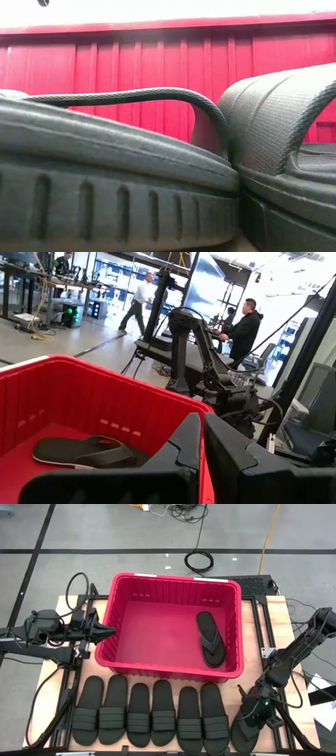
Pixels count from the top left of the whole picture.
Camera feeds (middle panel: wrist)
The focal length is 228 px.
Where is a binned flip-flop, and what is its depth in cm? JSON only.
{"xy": [80, 451], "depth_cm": 55.0}
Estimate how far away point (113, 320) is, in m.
5.943
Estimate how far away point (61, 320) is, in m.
4.846
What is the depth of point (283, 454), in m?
0.848
